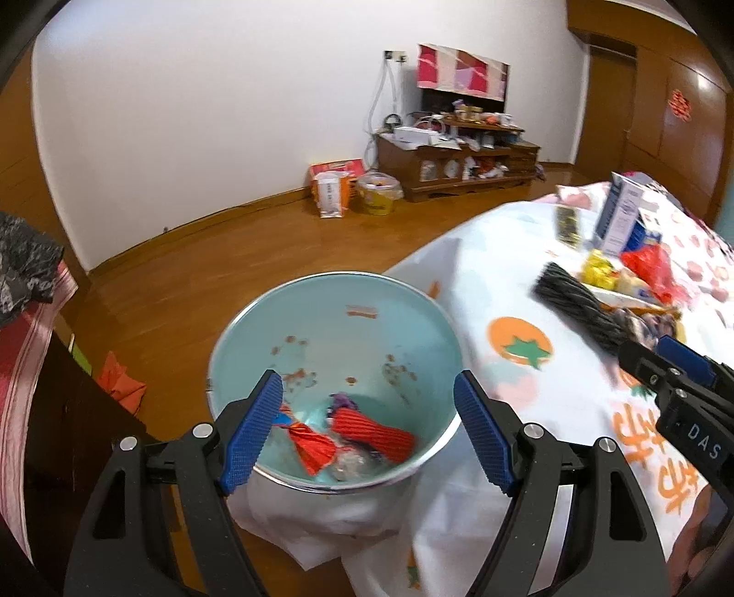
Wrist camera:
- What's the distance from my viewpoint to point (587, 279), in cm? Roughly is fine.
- About 27 centimeters.
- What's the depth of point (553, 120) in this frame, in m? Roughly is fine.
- About 2.39 meters.
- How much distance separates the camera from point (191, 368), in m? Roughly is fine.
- About 0.93 meters.
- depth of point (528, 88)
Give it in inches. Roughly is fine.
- About 77 inches.
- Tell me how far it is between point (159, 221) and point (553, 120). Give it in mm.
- About 4210 millimeters.
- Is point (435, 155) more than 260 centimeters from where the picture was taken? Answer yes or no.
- No.
